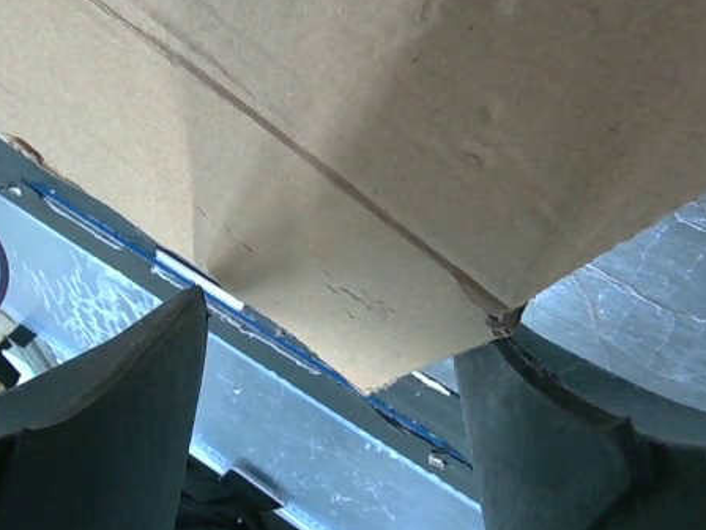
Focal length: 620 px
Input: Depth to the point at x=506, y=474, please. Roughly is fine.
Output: 0.11 meters
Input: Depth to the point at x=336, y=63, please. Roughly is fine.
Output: 0.08 meters
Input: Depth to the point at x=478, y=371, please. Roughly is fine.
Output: 0.13 meters
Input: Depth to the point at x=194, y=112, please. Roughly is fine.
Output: 0.10 meters
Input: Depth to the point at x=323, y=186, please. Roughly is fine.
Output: 0.09 meters
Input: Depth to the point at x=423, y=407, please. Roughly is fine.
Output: 0.36 meters
